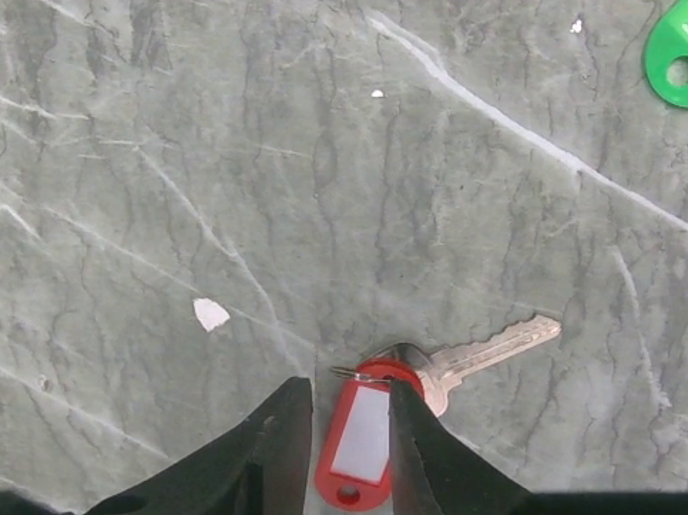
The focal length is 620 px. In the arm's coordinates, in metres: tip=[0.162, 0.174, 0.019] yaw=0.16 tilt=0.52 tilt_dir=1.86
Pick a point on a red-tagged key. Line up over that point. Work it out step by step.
Red-tagged key: pixel (358, 438)
Spot straight below the gripper: (350, 374)
Offset right in the picture ≈ 0.002 m
Offset up in the picture ≈ -0.021 m
Picture right, in the arm's axes = (cos(yaw), sin(yaw)) = (cos(0.16), sin(0.16)) = (0.987, 0.159)
Picture up, in the arm's axes = (-sin(yaw), cos(yaw)) = (-0.159, 0.987)
Move = offset right · picture right + offset up · picture up = 0.002 · (0.987, 0.159) + (-0.021) · (-0.159, 0.987) = (0.005, -0.020) m
Target = tip + move = (0.162, 0.174) + (0.005, -0.020) = (0.167, 0.154) m
Length of the move = √(0.005² + (-0.020)²) = 0.021 m
Already lined up (within 0.02 m)? 0.021 ≥ 0.02, so no
